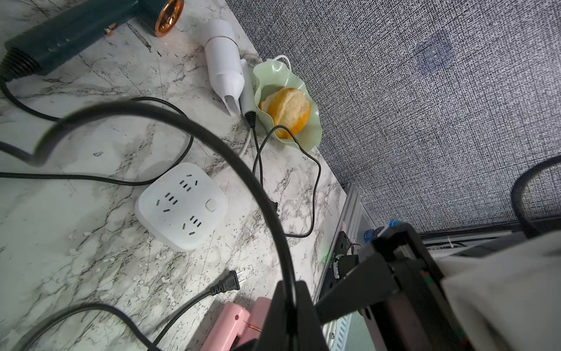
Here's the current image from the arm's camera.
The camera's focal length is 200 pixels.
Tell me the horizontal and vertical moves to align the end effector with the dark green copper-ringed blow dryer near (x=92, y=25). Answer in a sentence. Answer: To line the gripper up with the dark green copper-ringed blow dryer near (x=92, y=25), it should move 24.1 cm left and 13.8 cm up.
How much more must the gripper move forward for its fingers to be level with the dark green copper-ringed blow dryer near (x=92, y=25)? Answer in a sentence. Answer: Measured along the approach axis, the fingertips are short of the dark green copper-ringed blow dryer near (x=92, y=25) by 23.5 cm.
